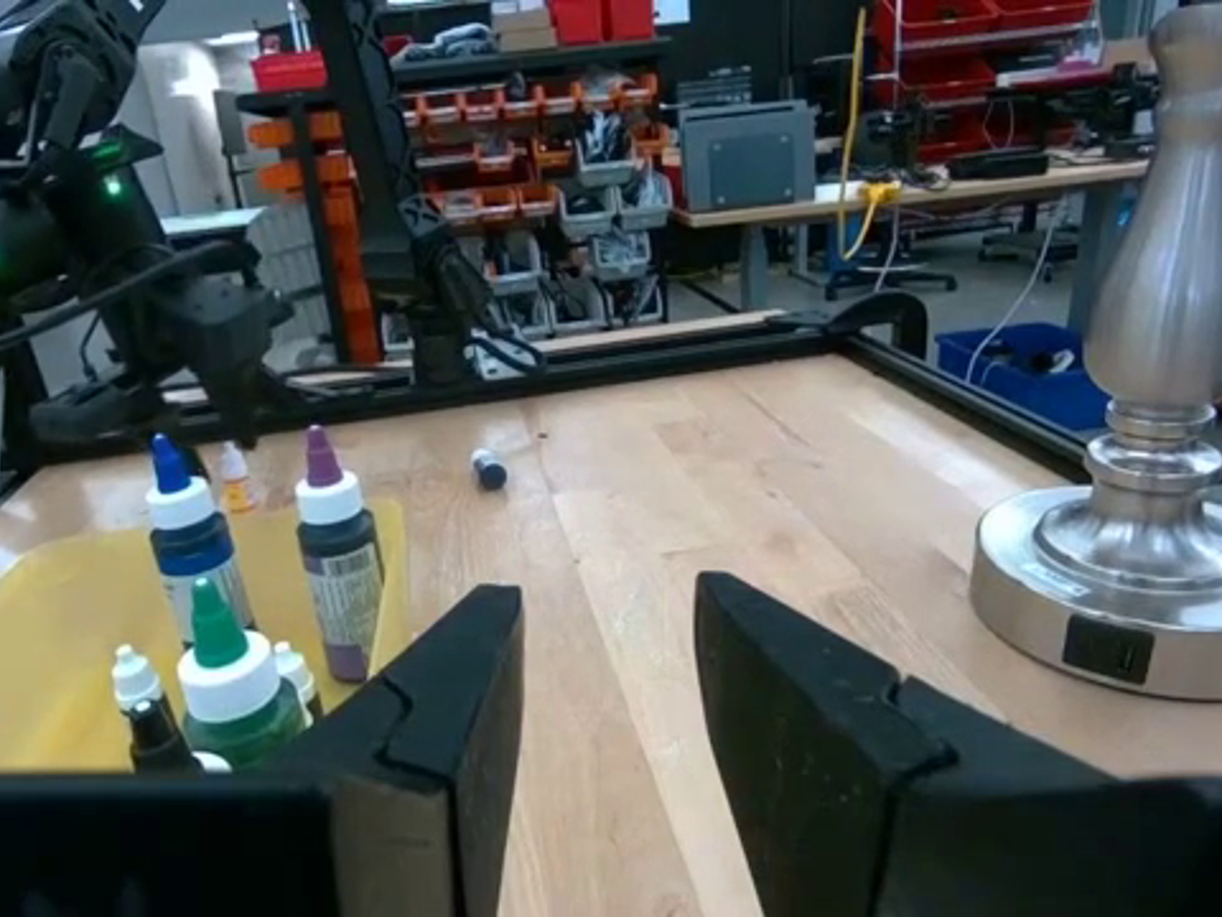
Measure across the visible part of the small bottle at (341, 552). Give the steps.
True size ≈ 3.2 cm
Opposite edges: (304, 559), (377, 546)
Size in pixels = sqrt((377 - 304)^2 + (559 - 546)^2) = 74 px
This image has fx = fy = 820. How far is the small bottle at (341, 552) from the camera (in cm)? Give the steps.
Distance = focal length * true size / size in pixels = 820 * 3.2 / 74 = 35.5 cm
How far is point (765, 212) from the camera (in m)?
2.273
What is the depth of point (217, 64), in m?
4.119
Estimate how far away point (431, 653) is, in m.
0.078
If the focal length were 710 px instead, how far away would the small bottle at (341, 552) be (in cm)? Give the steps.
Distance = focal length * true size / size in pixels = 710 * 3.2 / 74 = 30.7 cm
